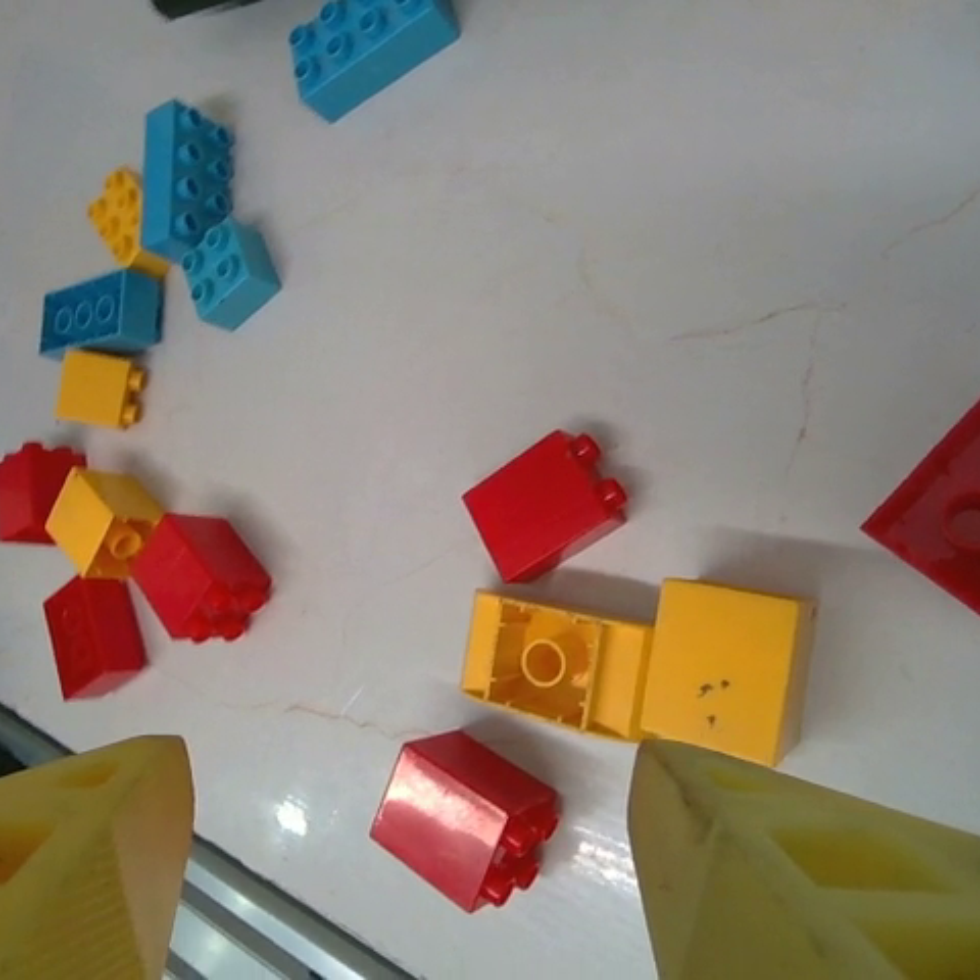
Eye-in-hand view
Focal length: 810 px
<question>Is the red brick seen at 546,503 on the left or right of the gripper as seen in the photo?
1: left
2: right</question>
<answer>2</answer>
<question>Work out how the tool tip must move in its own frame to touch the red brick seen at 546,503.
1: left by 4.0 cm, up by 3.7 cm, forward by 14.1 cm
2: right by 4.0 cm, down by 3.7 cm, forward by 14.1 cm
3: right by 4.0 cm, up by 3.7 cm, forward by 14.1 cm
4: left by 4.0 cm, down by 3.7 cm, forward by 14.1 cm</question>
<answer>2</answer>
